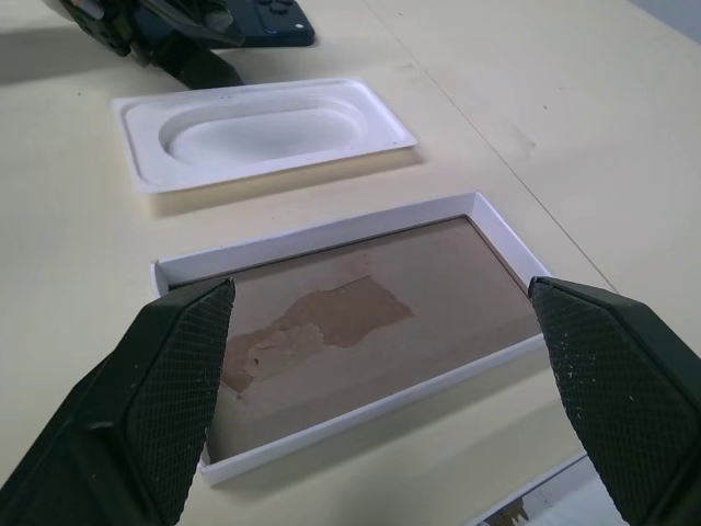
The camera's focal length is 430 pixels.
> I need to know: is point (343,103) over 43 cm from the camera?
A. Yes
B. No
B.
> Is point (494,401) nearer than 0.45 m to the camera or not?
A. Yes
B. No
A.
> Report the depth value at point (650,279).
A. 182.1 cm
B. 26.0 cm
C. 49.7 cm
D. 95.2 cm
B.
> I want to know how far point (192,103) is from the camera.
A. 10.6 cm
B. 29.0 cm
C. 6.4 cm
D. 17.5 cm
B.
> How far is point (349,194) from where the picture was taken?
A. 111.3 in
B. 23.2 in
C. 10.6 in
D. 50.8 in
C.
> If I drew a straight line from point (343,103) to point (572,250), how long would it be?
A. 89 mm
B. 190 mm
B.
